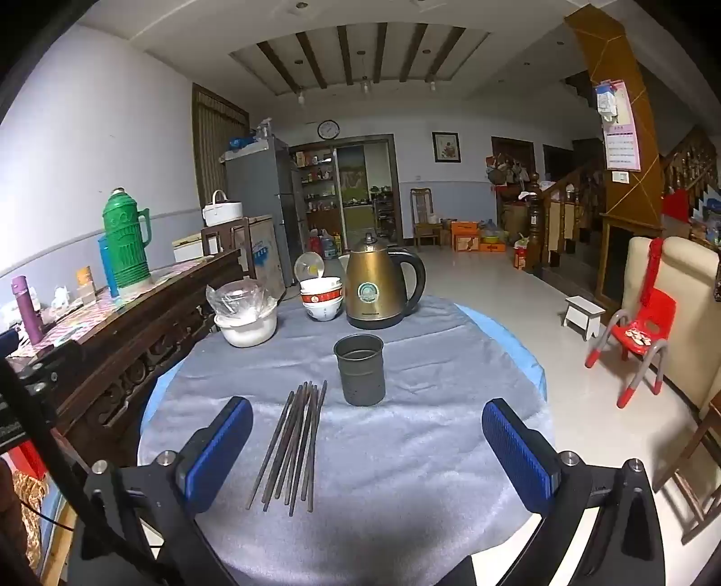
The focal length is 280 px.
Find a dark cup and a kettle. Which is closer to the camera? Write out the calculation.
Dark cup: at (364, 369), depth ≈ 42.2 cm
Kettle: at (376, 302), depth ≈ 67.9 cm
Compare the depths: 42.2 < 67.9
Closer to the camera: dark cup
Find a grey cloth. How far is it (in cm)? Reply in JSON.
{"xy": [414, 493], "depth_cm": 29.1}
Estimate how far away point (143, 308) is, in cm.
52.8
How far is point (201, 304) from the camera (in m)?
0.807
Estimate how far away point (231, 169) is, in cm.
257.9
